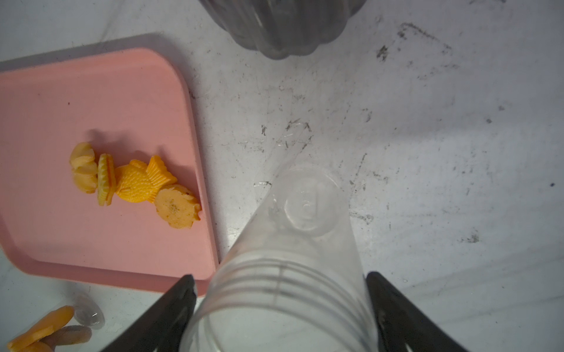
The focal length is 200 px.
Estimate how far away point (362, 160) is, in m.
0.15
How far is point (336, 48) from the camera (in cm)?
13.6
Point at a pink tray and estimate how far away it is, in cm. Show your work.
Location: (45, 91)
Edge pixels: (109, 52), (109, 285)
Apparent size = 285 - 52 = 233 px
Actual size ≈ 23.7 cm
Distance from the camera = focal length × actual size / apparent size = 200 × 23.7 / 233 = 20.3 cm
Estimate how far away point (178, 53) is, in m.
0.16
